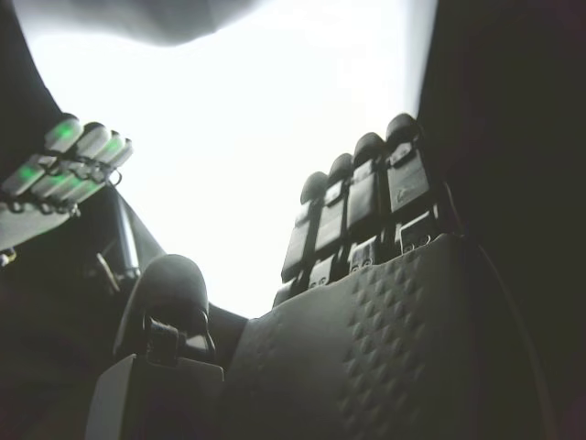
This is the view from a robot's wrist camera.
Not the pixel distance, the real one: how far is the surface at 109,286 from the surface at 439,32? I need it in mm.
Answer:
616 mm or so.
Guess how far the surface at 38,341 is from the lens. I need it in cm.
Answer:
Roughly 78.9 cm.
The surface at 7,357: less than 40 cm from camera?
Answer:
nope
